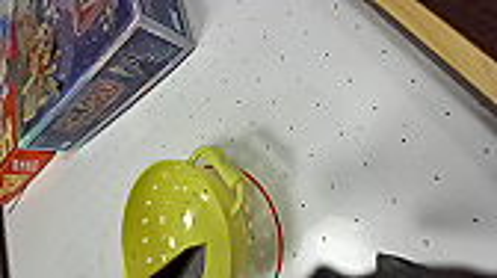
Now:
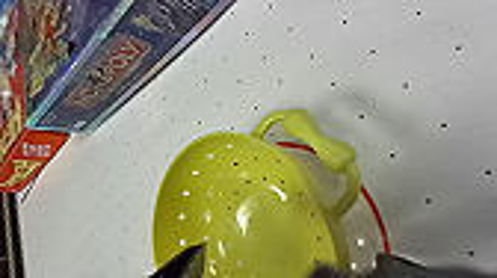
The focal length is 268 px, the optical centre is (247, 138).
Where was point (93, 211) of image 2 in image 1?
[76, 219]
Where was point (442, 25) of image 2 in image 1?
[311, 89]
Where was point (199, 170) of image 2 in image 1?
[157, 185]
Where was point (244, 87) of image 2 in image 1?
[194, 120]
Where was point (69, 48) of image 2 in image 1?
[59, 86]
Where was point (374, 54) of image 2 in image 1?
[274, 104]
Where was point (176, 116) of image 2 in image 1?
[146, 140]
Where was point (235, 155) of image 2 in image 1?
[182, 174]
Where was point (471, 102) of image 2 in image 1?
[325, 141]
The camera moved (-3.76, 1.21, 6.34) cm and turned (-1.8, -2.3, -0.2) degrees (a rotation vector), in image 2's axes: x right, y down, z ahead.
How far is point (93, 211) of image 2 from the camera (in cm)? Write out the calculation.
Same point in image 1: (76, 219)
Lens distortion: small
Without the rotation = (76, 219) rotated by (1.8, 2.3, 0.2) degrees = (92, 208)
Shift in y = 208 − 211 = -3 px, too small to triangulate
Depth by eye ≈ 32.8 cm
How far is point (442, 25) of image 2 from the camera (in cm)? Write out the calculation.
Same point in image 1: (311, 89)
Lens distortion: small
Without the rotation = (311, 89) rotated by (1.8, 2.3, 0.2) degrees = (323, 80)
Shift in x = 323 − 442 = -119 px
Pixels from centre = 323 − 247 = 76 px
Depth = (focal length × move right − pixels from centre × move ahead) / shift = (268 × (-3.76) − 76 × 6.34) / (-119) = (-1007.68 − 481.84) / (-119) = -1489.52 / (-119) = 12.5 cm
